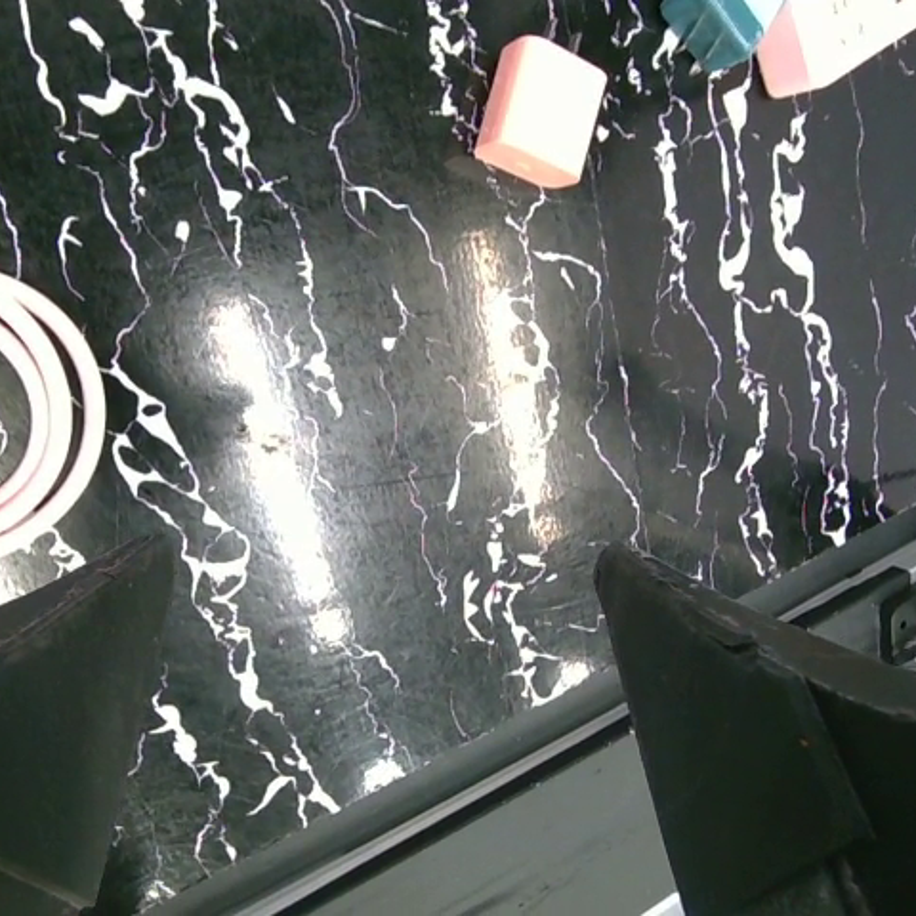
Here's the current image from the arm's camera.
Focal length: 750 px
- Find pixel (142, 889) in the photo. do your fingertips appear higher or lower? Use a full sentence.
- The fingertips are higher in the photo.
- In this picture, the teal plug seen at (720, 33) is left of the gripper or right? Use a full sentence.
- To line up with the teal plug seen at (720, 33), the gripper must shift right.
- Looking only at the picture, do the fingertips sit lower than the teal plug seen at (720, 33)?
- Yes.
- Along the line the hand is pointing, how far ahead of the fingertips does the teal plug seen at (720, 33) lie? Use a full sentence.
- The fingertips would draw even with the teal plug seen at (720, 33) after a forward move of 26.6 cm.
